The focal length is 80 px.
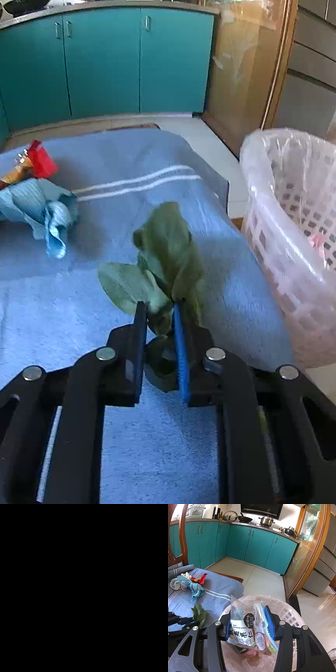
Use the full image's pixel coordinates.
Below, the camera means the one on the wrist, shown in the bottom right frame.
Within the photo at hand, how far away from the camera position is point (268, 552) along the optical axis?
4.336 feet

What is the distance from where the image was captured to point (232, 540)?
1293 mm

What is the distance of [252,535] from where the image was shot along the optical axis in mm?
1184

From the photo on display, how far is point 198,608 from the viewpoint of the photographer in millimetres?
173

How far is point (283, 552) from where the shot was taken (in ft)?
4.09

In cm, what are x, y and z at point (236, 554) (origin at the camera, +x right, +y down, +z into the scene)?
(-31.0, -67.8, 147.2)

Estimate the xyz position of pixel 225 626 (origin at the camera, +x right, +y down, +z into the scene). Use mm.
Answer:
(-28, 40, 74)

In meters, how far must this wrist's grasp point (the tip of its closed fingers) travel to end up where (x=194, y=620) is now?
0.17

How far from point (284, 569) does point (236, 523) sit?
4.220 feet

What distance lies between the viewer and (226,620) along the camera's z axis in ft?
0.27

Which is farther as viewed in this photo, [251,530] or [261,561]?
[261,561]

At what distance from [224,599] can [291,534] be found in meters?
1.78

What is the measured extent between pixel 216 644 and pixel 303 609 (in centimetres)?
124.7

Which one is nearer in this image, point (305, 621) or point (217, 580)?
point (217, 580)

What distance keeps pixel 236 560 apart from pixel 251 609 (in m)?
1.59

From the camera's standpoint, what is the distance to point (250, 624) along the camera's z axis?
91 millimetres

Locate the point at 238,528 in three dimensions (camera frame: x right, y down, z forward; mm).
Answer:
(-233, -1081, 1136)

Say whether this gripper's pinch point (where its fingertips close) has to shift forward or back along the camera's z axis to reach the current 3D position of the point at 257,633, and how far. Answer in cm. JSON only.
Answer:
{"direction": "back", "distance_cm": 4.1}

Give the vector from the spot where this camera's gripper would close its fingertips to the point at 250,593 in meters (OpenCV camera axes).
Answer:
(-0.011, 0.033, 0.851)

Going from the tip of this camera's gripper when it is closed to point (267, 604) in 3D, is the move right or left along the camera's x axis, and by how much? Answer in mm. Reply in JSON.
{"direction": "right", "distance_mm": 58}

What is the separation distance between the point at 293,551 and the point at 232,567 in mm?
1132

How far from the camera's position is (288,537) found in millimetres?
1058

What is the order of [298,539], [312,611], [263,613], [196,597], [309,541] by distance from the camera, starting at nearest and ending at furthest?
[263,613] < [196,597] < [309,541] < [312,611] < [298,539]

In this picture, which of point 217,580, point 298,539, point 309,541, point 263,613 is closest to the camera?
point 263,613

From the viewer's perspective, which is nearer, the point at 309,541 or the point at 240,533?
the point at 309,541

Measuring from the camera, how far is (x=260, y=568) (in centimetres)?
155.9

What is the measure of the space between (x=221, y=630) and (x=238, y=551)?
1.57 metres
